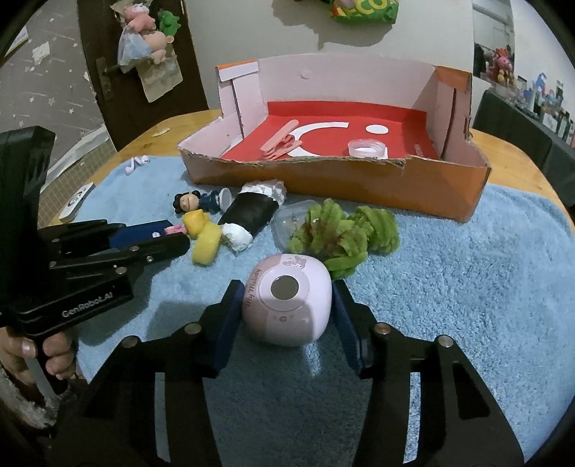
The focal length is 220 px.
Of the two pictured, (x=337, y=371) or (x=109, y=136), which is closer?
(x=337, y=371)

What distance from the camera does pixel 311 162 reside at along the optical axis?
0.450 ft

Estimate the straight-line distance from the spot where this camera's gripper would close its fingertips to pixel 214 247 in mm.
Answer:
58

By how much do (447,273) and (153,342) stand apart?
0.167 meters

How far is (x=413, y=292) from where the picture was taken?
0.373ft

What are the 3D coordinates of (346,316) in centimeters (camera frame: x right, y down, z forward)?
(2.6, 3.7, 8.7)

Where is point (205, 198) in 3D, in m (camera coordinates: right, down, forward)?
(-0.070, -0.027, 0.184)

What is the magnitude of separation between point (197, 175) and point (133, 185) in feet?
0.448

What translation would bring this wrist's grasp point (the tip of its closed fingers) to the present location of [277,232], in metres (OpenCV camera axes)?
(-0.007, -0.034, 0.032)

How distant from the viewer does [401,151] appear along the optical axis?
0.720ft

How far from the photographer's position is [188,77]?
115.9 centimetres

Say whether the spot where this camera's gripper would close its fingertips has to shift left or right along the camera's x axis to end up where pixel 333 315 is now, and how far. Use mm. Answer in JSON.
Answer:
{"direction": "right", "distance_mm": 24}

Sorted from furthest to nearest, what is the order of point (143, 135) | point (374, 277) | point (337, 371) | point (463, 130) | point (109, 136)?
point (109, 136), point (143, 135), point (463, 130), point (374, 277), point (337, 371)

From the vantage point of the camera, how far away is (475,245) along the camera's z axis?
0.409 ft

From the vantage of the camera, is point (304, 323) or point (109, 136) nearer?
point (304, 323)

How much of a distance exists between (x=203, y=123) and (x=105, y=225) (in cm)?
36.3

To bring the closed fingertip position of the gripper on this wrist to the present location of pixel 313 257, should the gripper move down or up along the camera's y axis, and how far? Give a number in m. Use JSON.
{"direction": "up", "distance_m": 0.021}

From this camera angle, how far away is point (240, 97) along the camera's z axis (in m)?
0.269

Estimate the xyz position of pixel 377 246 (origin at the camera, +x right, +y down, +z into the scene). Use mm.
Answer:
(55, 10, 126)

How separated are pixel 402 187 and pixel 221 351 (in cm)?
14.7

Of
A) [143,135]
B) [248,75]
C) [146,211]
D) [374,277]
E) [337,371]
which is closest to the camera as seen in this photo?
[337,371]

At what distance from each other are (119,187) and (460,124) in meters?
0.449

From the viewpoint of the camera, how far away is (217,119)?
24.2cm

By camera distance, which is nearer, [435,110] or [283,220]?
[283,220]

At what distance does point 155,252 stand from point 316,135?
23.2 cm

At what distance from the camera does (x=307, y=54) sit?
0.838ft

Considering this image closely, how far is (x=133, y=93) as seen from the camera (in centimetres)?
83.2
